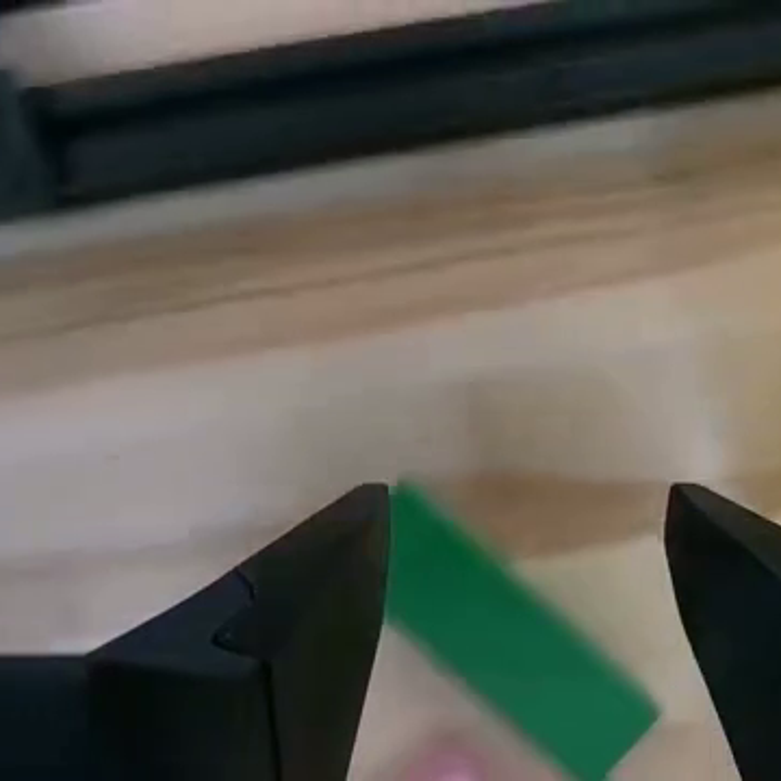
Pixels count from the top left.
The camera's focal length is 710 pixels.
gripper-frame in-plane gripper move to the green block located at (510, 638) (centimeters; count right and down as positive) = [+0, +5]
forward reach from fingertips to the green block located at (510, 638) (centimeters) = 4
